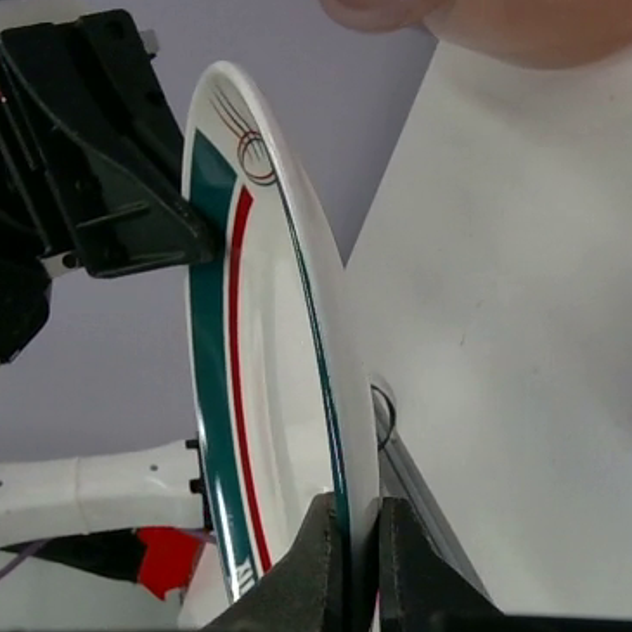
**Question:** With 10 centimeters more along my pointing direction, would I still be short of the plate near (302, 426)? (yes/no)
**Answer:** No

